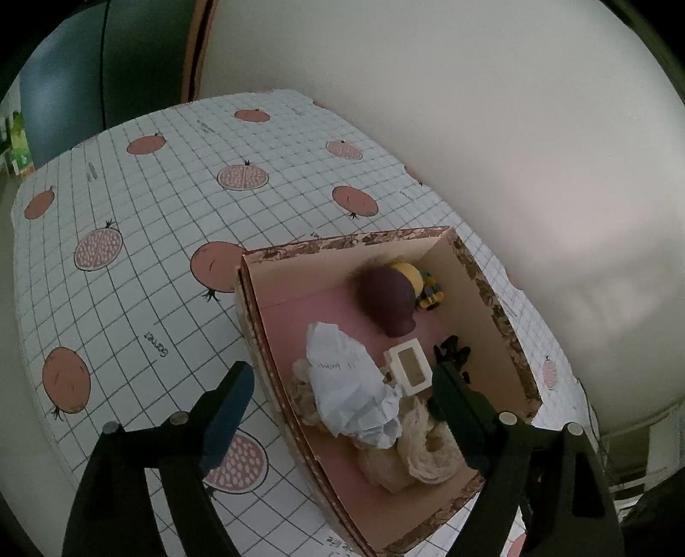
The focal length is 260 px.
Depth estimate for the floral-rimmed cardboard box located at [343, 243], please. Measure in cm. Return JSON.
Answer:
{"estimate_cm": 20.6}
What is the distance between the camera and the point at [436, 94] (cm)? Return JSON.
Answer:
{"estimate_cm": 39.1}
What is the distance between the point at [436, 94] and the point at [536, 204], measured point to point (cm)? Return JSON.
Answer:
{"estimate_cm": 29.7}
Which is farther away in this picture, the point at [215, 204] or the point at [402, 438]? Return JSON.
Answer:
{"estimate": "point at [215, 204]"}
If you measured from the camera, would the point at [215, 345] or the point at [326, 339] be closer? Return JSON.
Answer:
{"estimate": "point at [326, 339]"}
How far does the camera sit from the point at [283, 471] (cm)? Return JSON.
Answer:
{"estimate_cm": 17.8}
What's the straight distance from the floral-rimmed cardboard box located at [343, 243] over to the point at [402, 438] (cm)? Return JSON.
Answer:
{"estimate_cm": 16.6}
